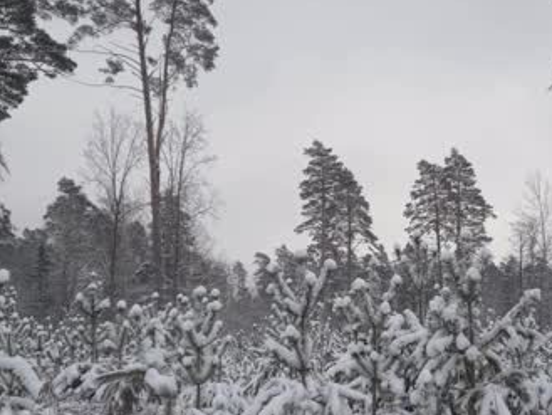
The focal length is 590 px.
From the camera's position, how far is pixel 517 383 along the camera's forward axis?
5.65 metres

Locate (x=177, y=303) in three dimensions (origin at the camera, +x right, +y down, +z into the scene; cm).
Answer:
(-240, 241, 1515)

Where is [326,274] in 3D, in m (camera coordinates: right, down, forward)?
(0.53, 0.70, 6.08)

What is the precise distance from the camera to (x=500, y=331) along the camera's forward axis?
5.94m

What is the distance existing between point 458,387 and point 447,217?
98.6 ft

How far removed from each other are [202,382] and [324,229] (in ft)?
93.8

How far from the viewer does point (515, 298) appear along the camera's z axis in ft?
126

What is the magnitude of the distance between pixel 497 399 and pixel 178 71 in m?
14.1

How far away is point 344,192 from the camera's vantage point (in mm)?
34910

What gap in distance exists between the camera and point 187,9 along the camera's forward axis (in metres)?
17.1

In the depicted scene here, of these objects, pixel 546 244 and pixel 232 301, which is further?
pixel 232 301

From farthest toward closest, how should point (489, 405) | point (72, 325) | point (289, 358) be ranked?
point (72, 325)
point (289, 358)
point (489, 405)

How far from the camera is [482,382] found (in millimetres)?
5592

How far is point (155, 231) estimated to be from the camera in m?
14.8

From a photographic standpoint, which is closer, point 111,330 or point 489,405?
point 489,405

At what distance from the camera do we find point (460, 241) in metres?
33.6

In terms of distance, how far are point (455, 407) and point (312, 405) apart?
144 centimetres

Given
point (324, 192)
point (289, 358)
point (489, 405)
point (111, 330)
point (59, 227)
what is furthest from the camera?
point (59, 227)

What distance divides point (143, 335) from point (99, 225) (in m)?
24.1

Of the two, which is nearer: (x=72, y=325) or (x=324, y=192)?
(x=72, y=325)

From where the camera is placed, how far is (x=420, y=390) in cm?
577

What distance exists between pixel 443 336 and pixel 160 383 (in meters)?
2.84

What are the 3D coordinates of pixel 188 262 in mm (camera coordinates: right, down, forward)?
(-4935, 3290, 35542)
